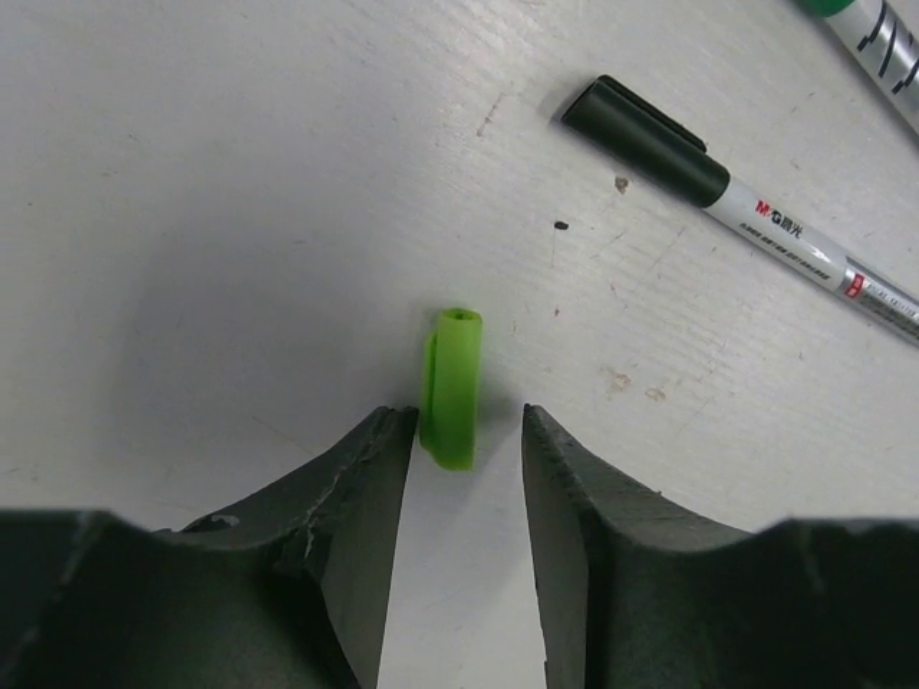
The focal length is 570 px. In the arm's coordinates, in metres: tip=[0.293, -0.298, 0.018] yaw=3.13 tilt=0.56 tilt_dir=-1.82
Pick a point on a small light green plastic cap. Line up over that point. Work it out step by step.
Small light green plastic cap: pixel (450, 385)
Where the gripper would land: (460, 418)
Error right in the image ≈ -0.003 m
Error up in the image ≈ 0.012 m
Image right, in the arm's axes = (cos(yaw), sin(yaw)) = (cos(3.13), sin(3.13)) = (-1.000, 0.012)
Image up, in the arm's axes = (-sin(yaw), cos(yaw)) = (-0.012, -1.000)
Move = error right × image right + error up × image up = -0.003 × (-1.000, 0.012) + 0.012 × (-0.012, -1.000) = (0.003, -0.012) m
Target = tip + move = (0.293, -0.298) + (0.003, -0.012) = (0.296, -0.310) m
Distance to move = √(0.003² + (-0.012)²) = 0.012 m
Lined up to begin with (within 0.02 m)? 0.012 < 0.02, so yes
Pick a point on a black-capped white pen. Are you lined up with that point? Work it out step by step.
Black-capped white pen: pixel (748, 203)
Where the gripper would land: (460, 418)
Error right in the image ≈ 0.068 m
Error up in the image ≈ 0.056 m
Image right, in the arm's axes = (cos(yaw), sin(yaw)) = (cos(3.13), sin(3.13)) = (-1.000, 0.012)
Image up, in the arm's axes = (-sin(yaw), cos(yaw)) = (-0.012, -1.000)
Move = error right × image right + error up × image up = 0.068 × (-1.000, 0.012) + 0.056 × (-0.012, -1.000) = (-0.069, -0.055) m
Target = tip + move = (0.293, -0.298) + (-0.069, -0.055) = (0.224, -0.353) m
Distance to move = √((-0.069)² + (-0.055)²) = 0.088 m
Lined up (within 0.02 m)? 0.088 ≥ 0.02, so no
